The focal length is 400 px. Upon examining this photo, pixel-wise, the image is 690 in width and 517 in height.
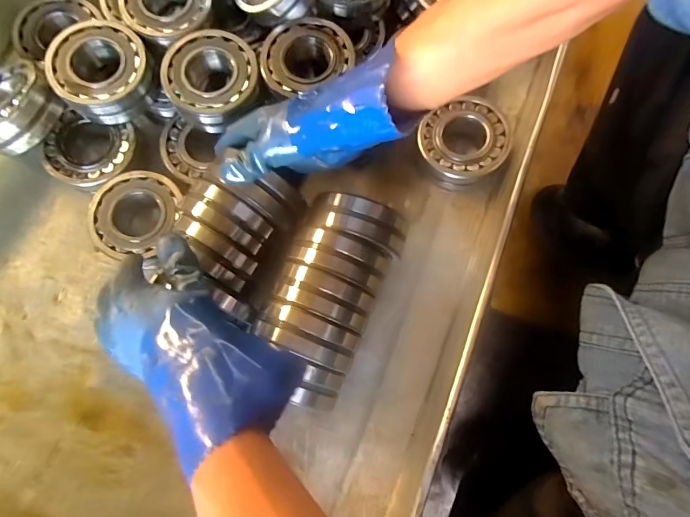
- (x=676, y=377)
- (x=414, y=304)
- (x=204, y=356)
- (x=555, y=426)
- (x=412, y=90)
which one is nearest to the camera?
(x=676, y=377)

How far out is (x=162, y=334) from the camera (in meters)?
0.305

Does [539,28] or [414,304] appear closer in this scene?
[539,28]

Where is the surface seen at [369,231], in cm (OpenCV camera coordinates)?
(2.5, -2.8, 41.2)

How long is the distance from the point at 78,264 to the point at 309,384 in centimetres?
35.6

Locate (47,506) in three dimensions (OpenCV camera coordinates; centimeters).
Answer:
(-33.2, 27.7, 44.3)

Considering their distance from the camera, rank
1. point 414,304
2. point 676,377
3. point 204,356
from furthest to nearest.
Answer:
point 414,304, point 204,356, point 676,377

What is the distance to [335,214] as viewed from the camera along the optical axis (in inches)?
16.24

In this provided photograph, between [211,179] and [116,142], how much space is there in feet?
0.444

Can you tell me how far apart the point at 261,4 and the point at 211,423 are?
0.481 metres

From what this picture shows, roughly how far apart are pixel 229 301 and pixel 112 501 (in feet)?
0.912

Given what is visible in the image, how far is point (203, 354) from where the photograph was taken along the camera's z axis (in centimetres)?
29.9

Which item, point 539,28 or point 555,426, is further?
point 539,28

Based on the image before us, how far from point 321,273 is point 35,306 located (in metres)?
0.383

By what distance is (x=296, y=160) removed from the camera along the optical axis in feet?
1.214

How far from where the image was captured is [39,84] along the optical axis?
49.2cm

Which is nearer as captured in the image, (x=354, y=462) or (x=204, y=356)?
(x=204, y=356)

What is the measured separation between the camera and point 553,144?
27.04 inches

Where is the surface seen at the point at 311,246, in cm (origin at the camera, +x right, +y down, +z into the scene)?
(-3.5, -1.3, 41.3)

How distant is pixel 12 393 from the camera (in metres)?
0.476

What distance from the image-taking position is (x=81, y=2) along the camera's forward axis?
1.778 feet

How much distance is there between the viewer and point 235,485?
244 millimetres

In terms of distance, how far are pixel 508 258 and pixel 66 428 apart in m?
0.654
